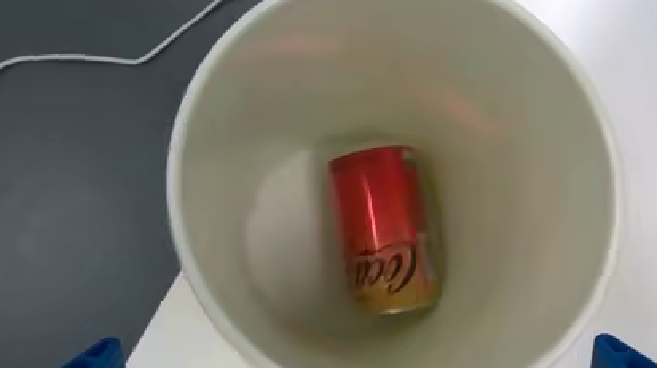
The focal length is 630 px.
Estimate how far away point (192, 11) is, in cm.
133.4
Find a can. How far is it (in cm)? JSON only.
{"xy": [383, 230], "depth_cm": 42.9}
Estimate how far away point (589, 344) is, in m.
0.521
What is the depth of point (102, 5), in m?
1.312
